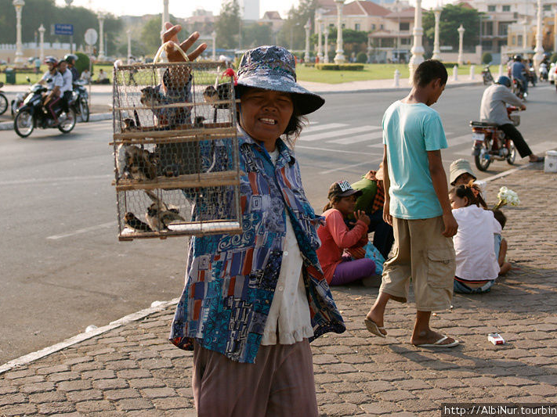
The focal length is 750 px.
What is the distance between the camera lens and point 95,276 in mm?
6386

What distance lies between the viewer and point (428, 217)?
447cm

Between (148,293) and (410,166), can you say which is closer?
(410,166)

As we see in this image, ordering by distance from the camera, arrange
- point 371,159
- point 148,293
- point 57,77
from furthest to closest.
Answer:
1. point 57,77
2. point 371,159
3. point 148,293

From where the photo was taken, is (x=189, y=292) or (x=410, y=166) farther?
(x=410, y=166)

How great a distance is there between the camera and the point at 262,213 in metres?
2.55

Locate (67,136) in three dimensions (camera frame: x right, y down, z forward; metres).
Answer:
(-4.42, -1.51, 15.71)

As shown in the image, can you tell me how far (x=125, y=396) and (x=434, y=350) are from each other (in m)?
1.88

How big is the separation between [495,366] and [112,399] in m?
2.16

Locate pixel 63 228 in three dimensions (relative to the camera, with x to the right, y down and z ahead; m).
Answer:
(-2.28, 0.22, 7.93)

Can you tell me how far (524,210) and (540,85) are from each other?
3150cm

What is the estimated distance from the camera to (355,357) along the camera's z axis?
4.44m

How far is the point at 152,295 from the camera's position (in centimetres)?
593

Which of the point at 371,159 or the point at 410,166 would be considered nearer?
the point at 410,166

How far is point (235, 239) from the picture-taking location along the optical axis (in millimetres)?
2526

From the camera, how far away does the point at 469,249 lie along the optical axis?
5.70m

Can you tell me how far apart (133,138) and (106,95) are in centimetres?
2701

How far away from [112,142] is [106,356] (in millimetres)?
2240

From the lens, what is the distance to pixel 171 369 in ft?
13.8

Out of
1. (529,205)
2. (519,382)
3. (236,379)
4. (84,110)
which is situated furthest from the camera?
(84,110)

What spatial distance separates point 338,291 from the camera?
5.81 metres

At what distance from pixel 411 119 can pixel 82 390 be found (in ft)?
7.84

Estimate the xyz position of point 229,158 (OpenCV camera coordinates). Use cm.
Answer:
(-16, -17, 253)
